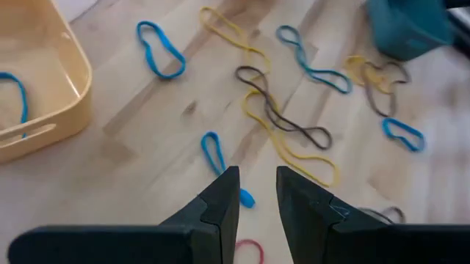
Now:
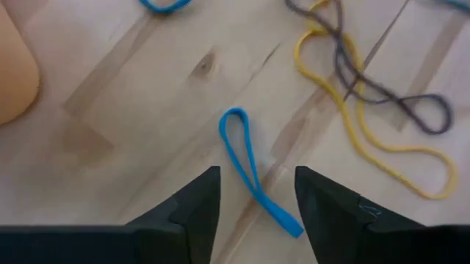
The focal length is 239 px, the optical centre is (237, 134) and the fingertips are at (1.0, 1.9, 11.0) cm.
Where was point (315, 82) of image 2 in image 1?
[255, 119]
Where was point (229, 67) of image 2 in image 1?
[205, 110]
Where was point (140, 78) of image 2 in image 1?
[152, 114]
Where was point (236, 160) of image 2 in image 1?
[212, 163]
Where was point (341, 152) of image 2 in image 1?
[273, 159]
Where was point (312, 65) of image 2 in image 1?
[253, 110]
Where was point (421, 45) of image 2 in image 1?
[311, 102]
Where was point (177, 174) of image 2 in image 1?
[175, 172]
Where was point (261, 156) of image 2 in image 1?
[227, 161]
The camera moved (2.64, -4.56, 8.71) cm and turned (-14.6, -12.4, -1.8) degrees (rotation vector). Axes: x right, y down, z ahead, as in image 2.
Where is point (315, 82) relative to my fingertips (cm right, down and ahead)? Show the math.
Same point in image 1: (255, 119)
Lens distortion: small
With the camera's turn undone = (255, 119) rotated by (14.6, 12.4, 1.8) degrees = (313, 55)
Disparity in y = 55 - 82 = -27 px
Pixels from centre = 55 - 134 = -79 px
Depth = (focal length × move down - pixels from centre × move ahead) / disparity = (239 × (-4.56) - (-79) × 8.71) / (-27) = (-1089.84 - (-688.09)) / (-27) = -401.75 / (-27) = 14.9 cm
Right of the camera = (x - centre x) × depth / focal length = (315 - 237) × 14.9 / 239 = 4.9 cm
Down from the camera = (y - centre y) × depth / focal length = (82 - 134) × 14.9 / 239 = -3.2 cm
Offset = (right, down, depth) - fingertips = (4.9, -3.2, 14.9) - (1.0, 1.9, 11.0) = (3.9, -5.1, 3.9) cm
Would the fingertips close on that exact spot? no
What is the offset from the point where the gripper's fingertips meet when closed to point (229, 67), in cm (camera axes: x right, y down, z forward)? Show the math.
Same point in image 1: (205, 110)
Lens distortion: small
With the camera's turn undone = (205, 110) rotated by (14.6, 12.4, 1.8) degrees = (259, 45)
Disparity in x = 259 - 229 = 30 px
Pixels from centre = 259 - 237 = 22 px
Depth = (focal length × move right - pixels from centre × move ahead) / disparity = (239 × 2.64 - 22 × 8.71) / 30 = (630.96 - 191.62) / 30 = 439.34 / 30 = 14.6 cm
Right of the camera = (x - centre x) × depth / focal length = (229 - 237) × 14.6 / 239 = -0.5 cm
Down from the camera = (y - centre y) × depth / focal length = (67 - 134) × 14.6 / 239 = -4.1 cm
Offset = (right, down, depth) - fingertips = (-0.5, -4.1, 14.6) - (1.0, 1.9, 11.0) = (-1.5, -6.0, 3.6) cm
Would the fingertips close on that exact spot? no
